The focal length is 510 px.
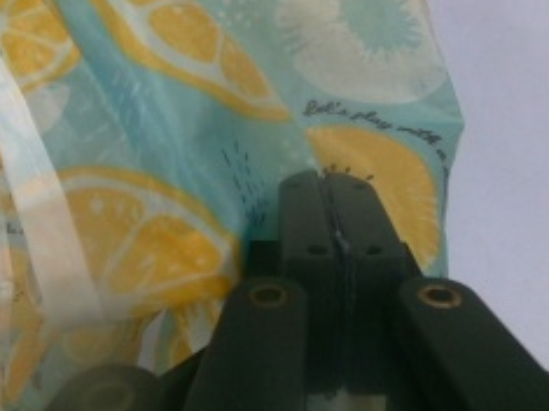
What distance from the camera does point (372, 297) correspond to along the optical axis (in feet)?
0.270

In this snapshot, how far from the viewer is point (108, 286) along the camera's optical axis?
3.68 inches

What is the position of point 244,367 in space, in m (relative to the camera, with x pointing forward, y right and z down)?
(0.060, -0.004, 0.019)

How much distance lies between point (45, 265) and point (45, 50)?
0.133ft

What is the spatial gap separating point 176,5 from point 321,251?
0.062m

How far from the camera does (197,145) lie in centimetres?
10.1

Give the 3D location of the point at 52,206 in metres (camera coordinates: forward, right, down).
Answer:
(0.092, -0.040, 0.000)

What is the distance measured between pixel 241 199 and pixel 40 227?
0.039m

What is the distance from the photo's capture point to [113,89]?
0.315ft

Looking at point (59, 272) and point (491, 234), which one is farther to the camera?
point (491, 234)

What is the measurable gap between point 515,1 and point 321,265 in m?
0.343

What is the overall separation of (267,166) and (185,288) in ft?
0.112

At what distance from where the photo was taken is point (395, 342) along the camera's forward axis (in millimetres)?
75

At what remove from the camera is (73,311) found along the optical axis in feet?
0.308

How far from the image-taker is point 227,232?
9.9 centimetres

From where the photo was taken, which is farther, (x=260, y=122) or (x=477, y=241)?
(x=477, y=241)

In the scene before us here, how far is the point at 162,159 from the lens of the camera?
0.097 meters

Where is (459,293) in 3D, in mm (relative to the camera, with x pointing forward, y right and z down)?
(73, 26, 12)

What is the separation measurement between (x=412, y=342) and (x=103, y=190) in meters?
0.060

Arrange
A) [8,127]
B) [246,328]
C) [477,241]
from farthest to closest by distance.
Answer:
[477,241], [8,127], [246,328]

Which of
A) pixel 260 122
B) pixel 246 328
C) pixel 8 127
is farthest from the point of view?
pixel 260 122

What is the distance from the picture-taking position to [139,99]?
9.7 centimetres
